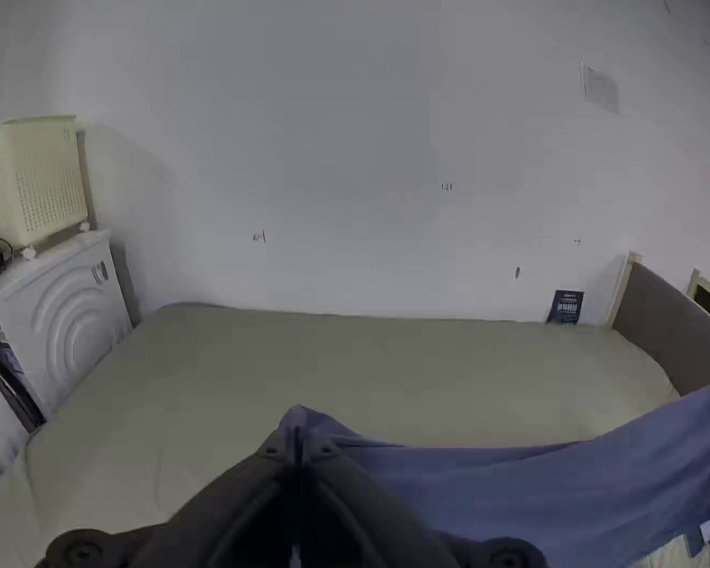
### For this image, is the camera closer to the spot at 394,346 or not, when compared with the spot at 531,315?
Yes

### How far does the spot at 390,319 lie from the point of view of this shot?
1.09 m

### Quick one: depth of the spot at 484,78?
0.83 m

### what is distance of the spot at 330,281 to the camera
1.11 m

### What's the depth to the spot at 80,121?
0.80 m

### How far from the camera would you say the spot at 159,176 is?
0.93 m

